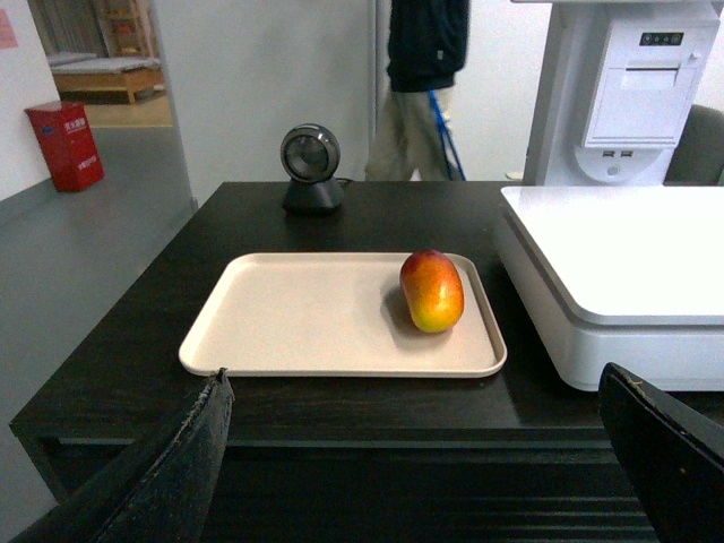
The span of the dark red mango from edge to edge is 58 mm.
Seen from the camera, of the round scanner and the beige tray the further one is the round scanner.
